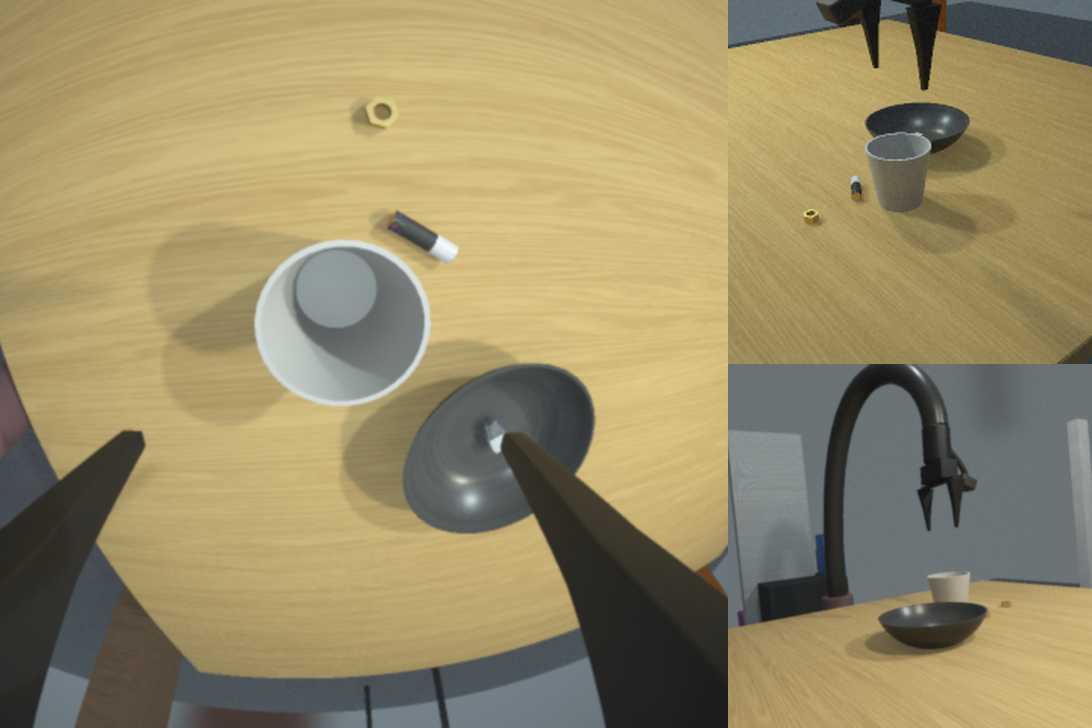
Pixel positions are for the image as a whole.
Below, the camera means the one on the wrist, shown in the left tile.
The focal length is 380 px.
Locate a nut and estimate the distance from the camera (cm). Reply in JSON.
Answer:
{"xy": [387, 106], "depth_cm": 21.1}

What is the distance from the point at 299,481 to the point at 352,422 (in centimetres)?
8.1

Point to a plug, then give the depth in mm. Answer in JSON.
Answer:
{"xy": [493, 434], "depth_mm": 318}

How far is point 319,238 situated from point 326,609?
1.512 ft

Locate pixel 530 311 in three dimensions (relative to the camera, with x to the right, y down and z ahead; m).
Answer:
(0.135, -0.042, 0.290)

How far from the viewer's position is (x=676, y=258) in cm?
28.4

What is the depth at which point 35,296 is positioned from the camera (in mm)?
234

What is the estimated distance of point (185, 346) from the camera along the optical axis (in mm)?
271

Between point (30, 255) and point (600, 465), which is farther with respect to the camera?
point (600, 465)

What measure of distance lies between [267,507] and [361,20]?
1.374ft

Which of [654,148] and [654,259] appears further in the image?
[654,259]

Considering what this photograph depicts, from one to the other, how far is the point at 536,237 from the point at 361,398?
186mm

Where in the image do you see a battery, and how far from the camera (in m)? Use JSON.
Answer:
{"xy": [422, 237], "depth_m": 0.243}

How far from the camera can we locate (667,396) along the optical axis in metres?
0.35

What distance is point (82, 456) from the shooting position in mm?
305

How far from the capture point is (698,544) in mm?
575

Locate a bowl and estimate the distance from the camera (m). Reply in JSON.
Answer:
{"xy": [465, 460], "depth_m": 0.342}

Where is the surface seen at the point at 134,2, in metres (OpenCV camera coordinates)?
(-0.154, -0.266, 0.150)

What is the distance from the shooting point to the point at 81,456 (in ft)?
1.00

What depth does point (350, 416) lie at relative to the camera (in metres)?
0.31

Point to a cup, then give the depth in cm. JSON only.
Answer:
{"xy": [341, 322], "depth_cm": 27.3}
